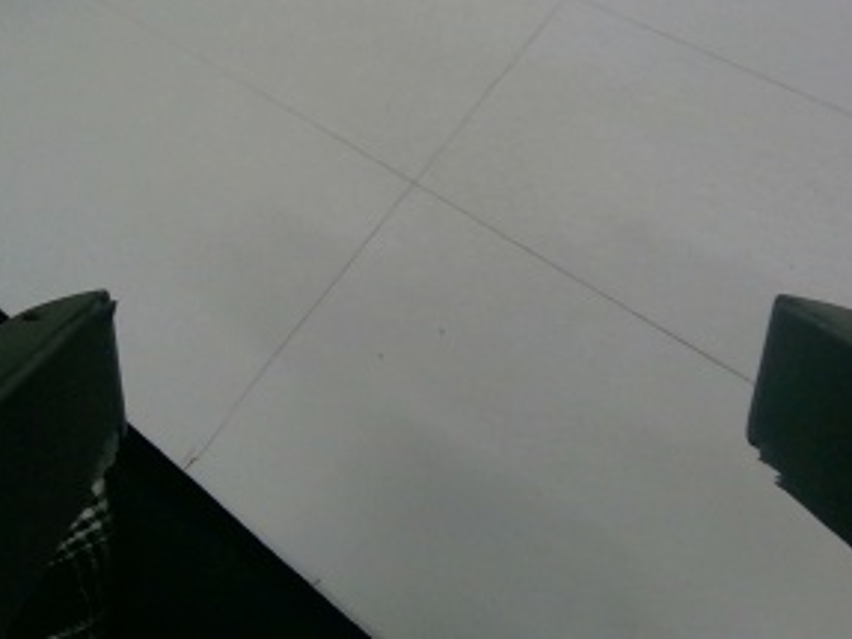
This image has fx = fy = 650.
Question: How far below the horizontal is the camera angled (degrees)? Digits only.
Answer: 71

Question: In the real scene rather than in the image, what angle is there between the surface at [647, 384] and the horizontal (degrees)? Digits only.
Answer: 0

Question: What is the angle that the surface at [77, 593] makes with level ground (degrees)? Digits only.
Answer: 17

